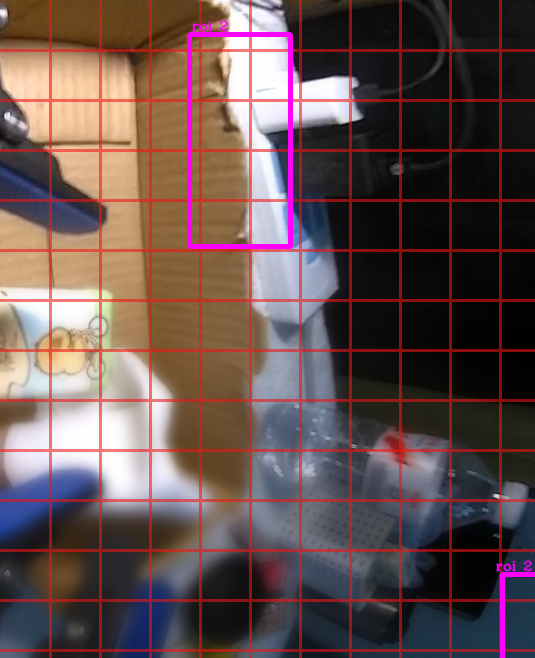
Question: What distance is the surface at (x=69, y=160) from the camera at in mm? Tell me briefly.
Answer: That's 168 mm.

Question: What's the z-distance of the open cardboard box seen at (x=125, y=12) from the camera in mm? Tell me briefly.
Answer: Looks like 136 mm.

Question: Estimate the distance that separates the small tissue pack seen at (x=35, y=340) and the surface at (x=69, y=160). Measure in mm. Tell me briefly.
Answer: Close to 88 mm.

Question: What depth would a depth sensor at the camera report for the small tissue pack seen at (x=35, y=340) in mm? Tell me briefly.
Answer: About 149 mm from the camera.

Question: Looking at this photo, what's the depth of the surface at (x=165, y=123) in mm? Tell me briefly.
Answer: Roughly 183 mm from the viewpoint.

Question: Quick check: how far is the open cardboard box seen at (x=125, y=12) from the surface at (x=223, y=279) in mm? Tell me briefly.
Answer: Around 136 mm, point to point.

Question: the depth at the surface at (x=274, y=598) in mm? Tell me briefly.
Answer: That's 363 mm.

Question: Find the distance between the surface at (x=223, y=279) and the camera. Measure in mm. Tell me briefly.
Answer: It's 193 mm away.

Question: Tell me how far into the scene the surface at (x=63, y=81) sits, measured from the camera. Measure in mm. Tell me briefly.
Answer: It's 153 mm away.

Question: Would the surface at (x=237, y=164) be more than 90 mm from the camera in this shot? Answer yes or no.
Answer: Yes.

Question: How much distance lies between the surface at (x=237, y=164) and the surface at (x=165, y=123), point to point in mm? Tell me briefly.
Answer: Just about 48 mm.

